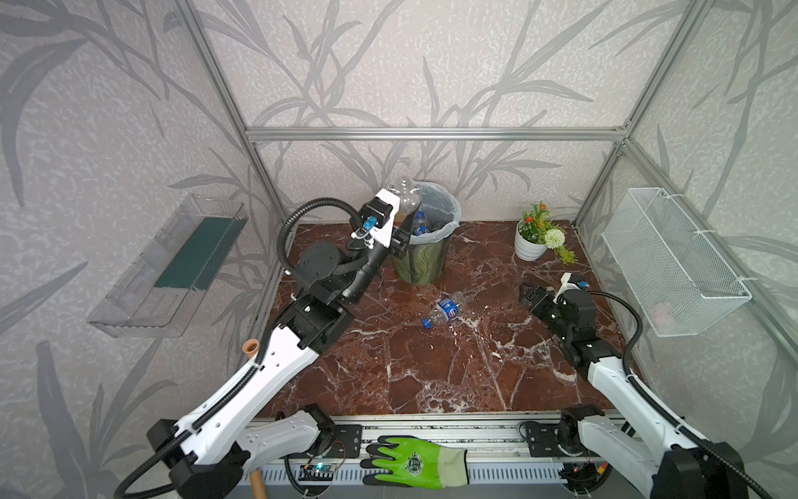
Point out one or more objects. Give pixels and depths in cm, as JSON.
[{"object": "crushed Pepsi bottle blue cap", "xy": [447, 309], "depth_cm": 94.1}, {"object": "white flower pot", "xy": [528, 250], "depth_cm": 105.3}, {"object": "artificial green flower plant", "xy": [537, 224], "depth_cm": 100.9}]
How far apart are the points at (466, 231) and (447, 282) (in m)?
0.252
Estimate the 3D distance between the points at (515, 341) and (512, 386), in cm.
13.5
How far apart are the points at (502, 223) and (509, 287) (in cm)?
30.8
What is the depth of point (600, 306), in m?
0.992
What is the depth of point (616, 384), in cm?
52.7
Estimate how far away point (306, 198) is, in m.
1.186
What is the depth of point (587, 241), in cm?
122.8
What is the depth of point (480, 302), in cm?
100.5
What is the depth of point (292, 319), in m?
0.452
